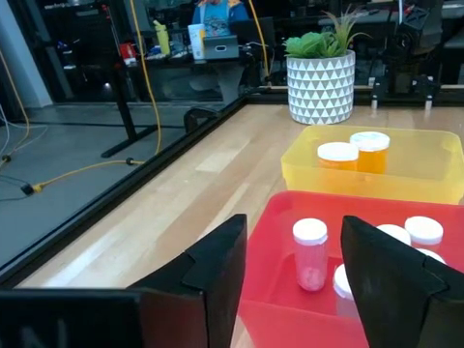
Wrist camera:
After flipping this image so top swaps with bottom, is the white cap at <308, 227> on the left or right? right
Would a small pan to the right move the yellow bin at <420, 168> closer to the edge of the picture? no
